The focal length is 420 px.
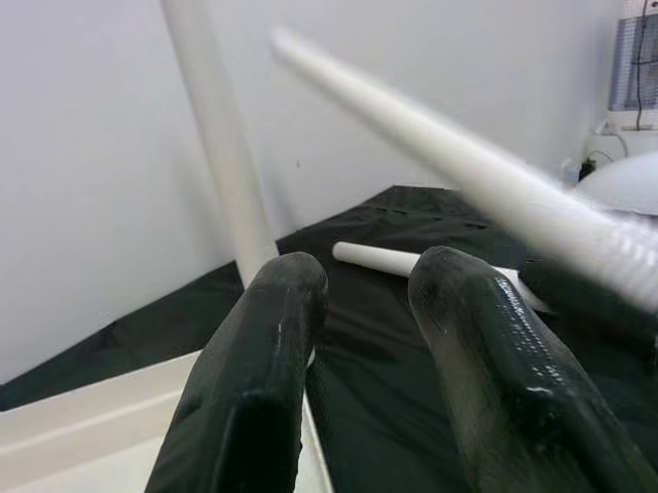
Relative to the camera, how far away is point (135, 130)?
45.3cm

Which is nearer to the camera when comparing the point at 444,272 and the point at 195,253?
the point at 444,272

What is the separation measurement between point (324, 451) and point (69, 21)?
17.70 inches

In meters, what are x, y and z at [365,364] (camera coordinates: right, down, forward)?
(0.026, 0.108, 0.368)

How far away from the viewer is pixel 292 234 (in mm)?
638

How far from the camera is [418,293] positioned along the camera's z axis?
0.094 meters

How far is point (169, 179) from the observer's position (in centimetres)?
48.6

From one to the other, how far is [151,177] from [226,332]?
45.8 cm

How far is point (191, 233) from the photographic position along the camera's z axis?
1.701 feet

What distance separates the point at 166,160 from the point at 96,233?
111mm

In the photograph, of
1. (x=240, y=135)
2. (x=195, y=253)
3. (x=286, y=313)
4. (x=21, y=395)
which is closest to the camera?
(x=286, y=313)

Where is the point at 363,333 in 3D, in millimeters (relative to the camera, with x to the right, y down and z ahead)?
(26, 88, 405)

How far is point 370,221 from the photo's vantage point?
660 mm

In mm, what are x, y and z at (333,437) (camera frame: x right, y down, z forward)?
(-2, 145, 309)

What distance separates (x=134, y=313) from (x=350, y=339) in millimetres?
271

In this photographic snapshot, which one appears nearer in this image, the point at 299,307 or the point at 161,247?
the point at 299,307

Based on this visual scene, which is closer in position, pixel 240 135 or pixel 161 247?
pixel 240 135

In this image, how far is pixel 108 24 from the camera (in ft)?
1.370

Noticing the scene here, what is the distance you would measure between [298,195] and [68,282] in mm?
313

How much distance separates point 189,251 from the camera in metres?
0.521

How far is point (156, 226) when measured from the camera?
0.488 meters

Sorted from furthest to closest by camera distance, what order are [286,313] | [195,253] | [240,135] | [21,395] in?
[195,253], [21,395], [240,135], [286,313]
